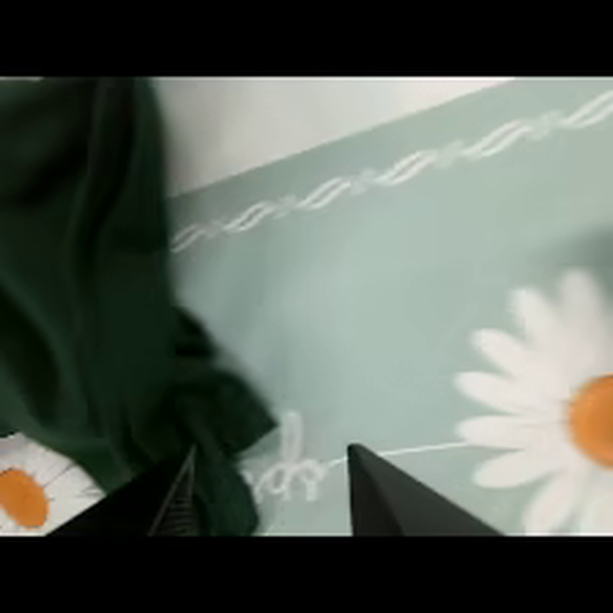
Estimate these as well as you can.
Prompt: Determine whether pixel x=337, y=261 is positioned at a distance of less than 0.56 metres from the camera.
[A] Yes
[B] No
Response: A

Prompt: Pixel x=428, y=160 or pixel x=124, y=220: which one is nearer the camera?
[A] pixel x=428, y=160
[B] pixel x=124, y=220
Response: A

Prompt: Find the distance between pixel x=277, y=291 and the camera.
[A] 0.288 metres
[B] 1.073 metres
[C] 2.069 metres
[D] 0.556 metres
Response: A

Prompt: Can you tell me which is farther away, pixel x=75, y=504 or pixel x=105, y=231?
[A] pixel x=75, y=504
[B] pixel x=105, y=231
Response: A

